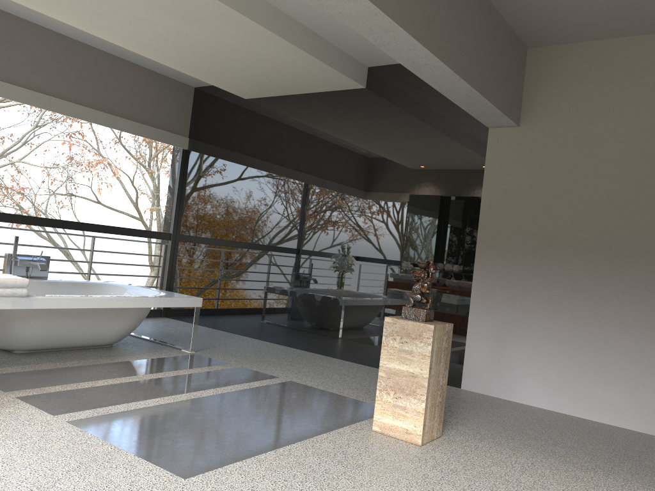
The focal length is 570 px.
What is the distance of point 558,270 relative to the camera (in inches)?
181

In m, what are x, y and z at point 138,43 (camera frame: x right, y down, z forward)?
(-1.75, -1.82, 5.26)

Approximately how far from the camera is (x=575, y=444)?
3.65 meters

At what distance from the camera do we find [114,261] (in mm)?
8349

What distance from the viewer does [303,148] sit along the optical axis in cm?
623

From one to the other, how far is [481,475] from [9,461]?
220 cm

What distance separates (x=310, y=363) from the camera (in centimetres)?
534

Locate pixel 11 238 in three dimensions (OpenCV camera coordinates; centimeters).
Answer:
(-385, -2, 690)

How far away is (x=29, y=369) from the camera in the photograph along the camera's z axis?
13.0 ft

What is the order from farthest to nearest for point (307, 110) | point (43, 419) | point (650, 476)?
point (307, 110), point (650, 476), point (43, 419)

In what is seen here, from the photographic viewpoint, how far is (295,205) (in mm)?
6225

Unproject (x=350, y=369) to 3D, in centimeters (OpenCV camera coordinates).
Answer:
(22, 120, 525)

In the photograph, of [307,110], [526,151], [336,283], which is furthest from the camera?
[307,110]

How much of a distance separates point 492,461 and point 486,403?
4.66 ft

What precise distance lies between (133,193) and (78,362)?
4736mm

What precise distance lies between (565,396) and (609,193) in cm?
163

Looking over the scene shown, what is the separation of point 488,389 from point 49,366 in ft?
11.4

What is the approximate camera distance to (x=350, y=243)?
18.9ft

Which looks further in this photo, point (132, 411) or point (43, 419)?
point (132, 411)

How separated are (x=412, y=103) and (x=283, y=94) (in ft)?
5.44

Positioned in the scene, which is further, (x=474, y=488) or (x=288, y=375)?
(x=288, y=375)

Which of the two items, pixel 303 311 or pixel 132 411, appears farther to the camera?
pixel 303 311

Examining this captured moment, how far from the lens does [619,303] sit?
170 inches
